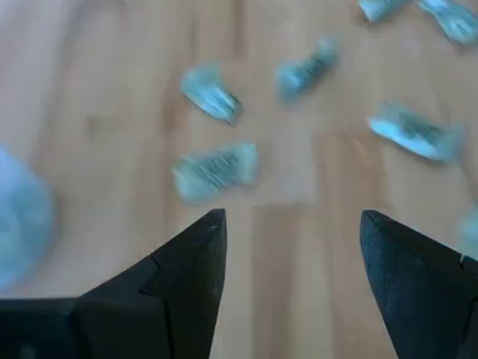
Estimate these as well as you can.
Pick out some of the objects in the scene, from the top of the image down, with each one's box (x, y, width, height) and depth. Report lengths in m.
green wrapped candy: [277, 38, 62, 65]; 0.256 m
green wrapped candy: [180, 63, 62, 61]; 0.275 m
green wrapped candy: [368, 101, 96, 62]; 0.228 m
green wrapped candy: [173, 142, 85, 61]; 0.241 m

